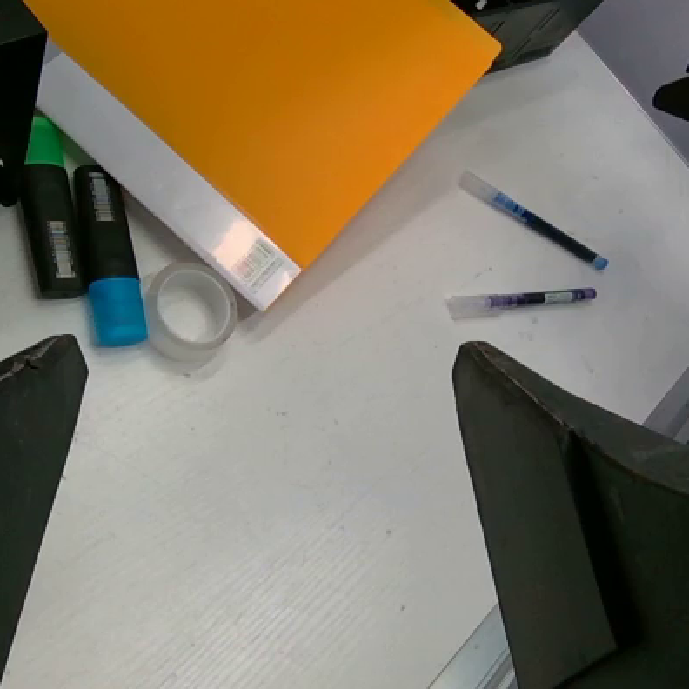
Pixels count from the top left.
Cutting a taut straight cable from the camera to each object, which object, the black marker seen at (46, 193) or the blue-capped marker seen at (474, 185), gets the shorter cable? The black marker.
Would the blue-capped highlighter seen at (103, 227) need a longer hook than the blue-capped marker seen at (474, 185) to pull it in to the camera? No.
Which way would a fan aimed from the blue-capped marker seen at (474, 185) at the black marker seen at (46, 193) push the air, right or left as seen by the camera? Left.
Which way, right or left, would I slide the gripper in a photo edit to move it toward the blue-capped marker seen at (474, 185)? Right.
